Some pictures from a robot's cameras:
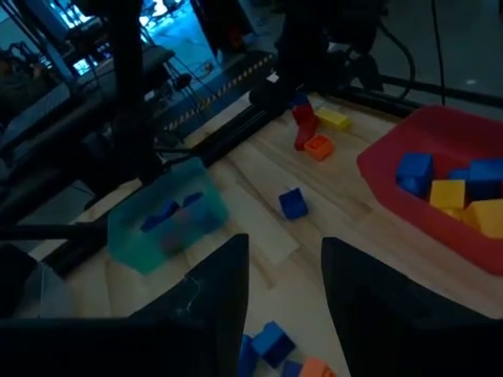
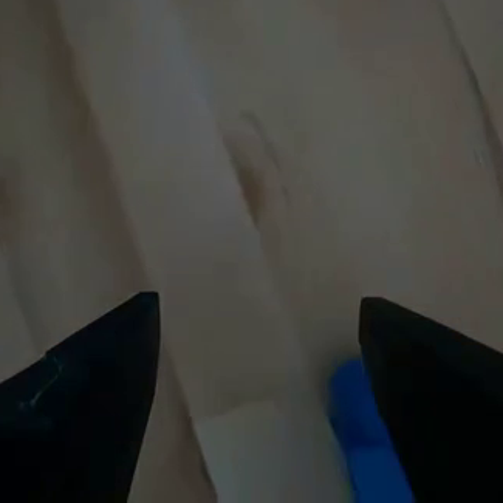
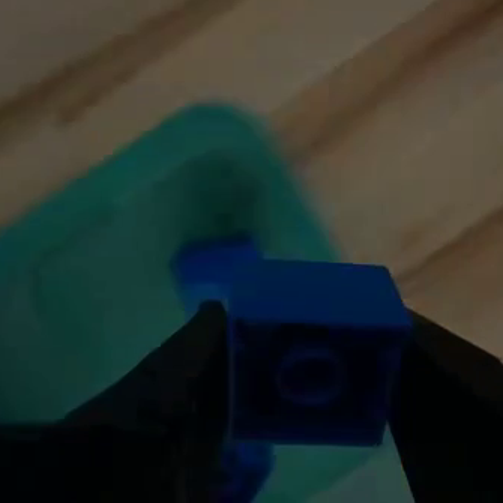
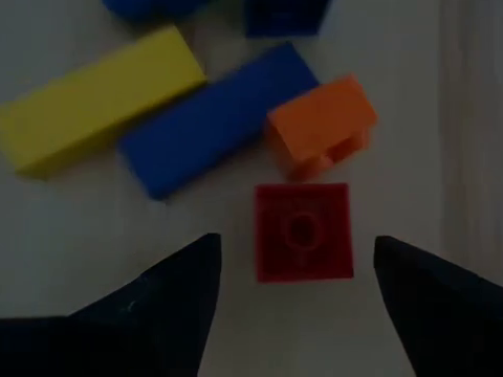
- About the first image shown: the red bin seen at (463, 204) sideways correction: 19 cm right
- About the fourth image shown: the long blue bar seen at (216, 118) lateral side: left
